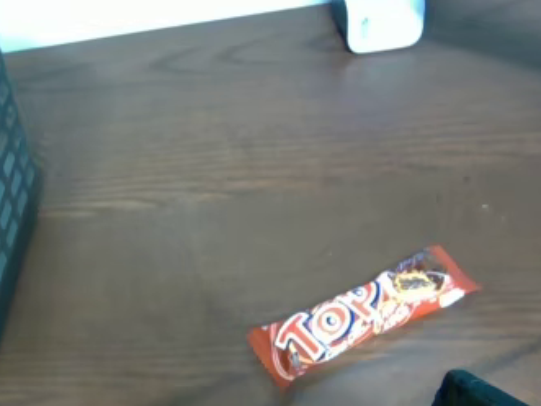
[request] camera to the spot at pixel (290, 138) longer than camera to the spot at pixel (458, 236)? Answer yes or no.
[reply] Yes.
[request] Measure the straight-line distance from the spot at pixel (337, 154) to the spot at pixel (290, 138). Roughly is fine.
[reply] 5 cm.
[request] Is the spot at pixel (391, 321) more remote from the camera than the spot at pixel (218, 144)? Answer yes or no.
[reply] No.
[request] If I'm looking through this camera, how far away is the spot at pixel (412, 81)? Roughly is fine.
[reply] 63 cm.
[request] how far the spot at pixel (412, 81) from the spot at pixel (391, 321)
Roughly is fine.
[reply] 32 cm.
[request] I'd like the distance from the camera to the spot at pixel (388, 148). Roughly is fine.
[reply] 55 cm.
[request] How far back from the lens is the spot at pixel (337, 154)? Roughly is fine.
[reply] 55 cm.
